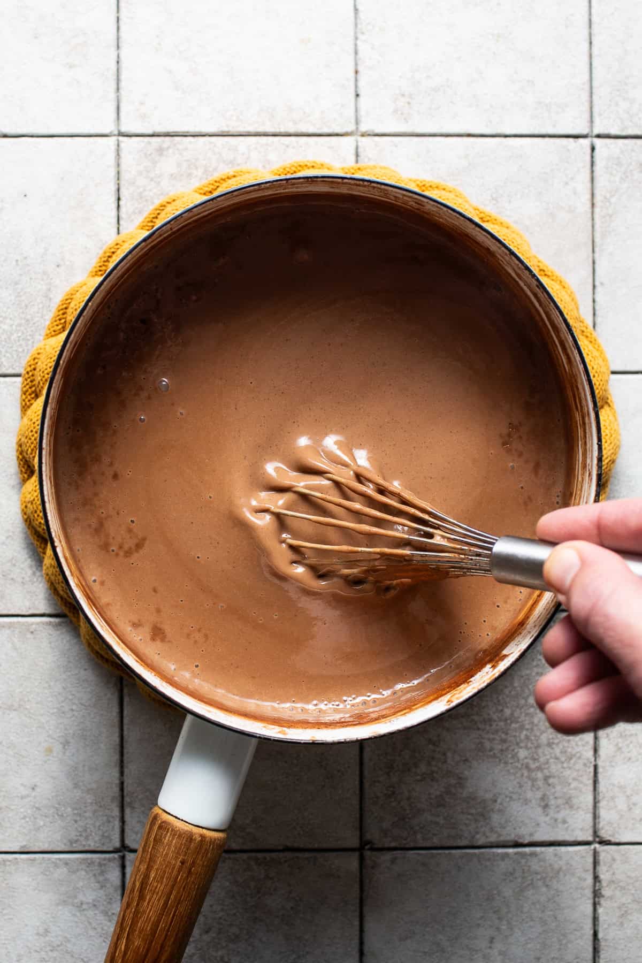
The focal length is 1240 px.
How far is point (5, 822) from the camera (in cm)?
52.8
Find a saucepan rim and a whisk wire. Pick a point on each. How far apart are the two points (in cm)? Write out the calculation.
Saucepan rim: pixel (234, 717), depth: about 44.4 cm
Whisk wire: pixel (407, 528), depth: about 46.5 cm
Gap across the image: about 9.2 cm
Depth gap = 46.5 - 44.4 = 2.1 cm
Straight-line distance = sqrt(gap across the image^2 + depth gap^2) = sqrt(9.2^2 + 2.1^2) = 9.4 cm
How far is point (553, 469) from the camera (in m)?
0.464
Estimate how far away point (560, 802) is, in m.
0.533
